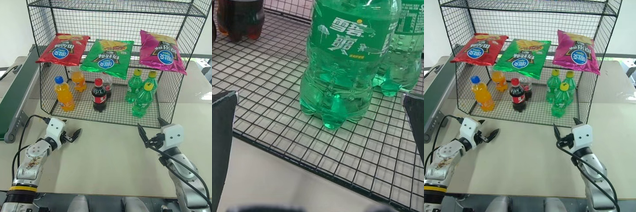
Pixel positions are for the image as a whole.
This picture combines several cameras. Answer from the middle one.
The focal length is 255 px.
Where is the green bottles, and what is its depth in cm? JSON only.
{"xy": [352, 40], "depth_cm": 18.1}
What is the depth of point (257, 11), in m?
0.340
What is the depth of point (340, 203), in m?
0.171
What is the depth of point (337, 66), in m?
0.198
